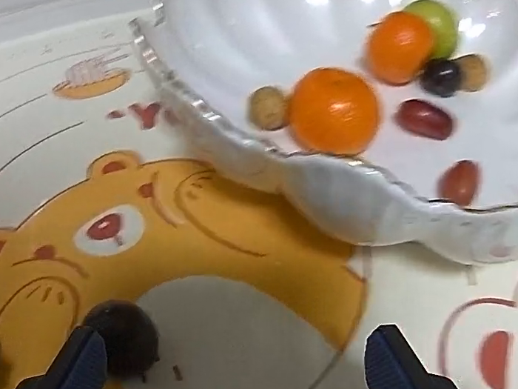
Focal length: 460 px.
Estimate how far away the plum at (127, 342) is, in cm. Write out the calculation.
Physical span ≈ 2.8 cm
Opposite edges: (104, 302), (146, 374)
Span in the image = √((146 - 104)² + (374 - 302)²) = 83 px
Distance from the camera = focal length × physical span / span in the image = 460 × 2.8 / 83 = 15.5 cm
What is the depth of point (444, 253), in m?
0.153
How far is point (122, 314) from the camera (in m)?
0.145
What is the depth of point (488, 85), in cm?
27.6
